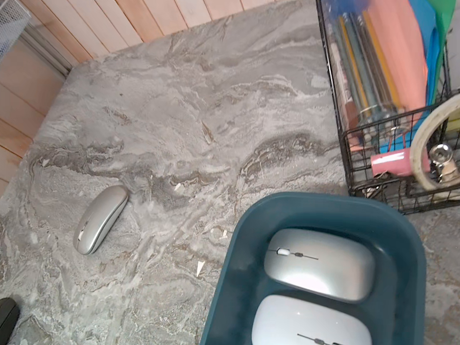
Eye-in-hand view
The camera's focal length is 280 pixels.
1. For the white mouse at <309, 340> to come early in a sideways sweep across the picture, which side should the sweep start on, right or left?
Right
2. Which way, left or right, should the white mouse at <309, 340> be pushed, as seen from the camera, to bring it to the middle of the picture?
Left
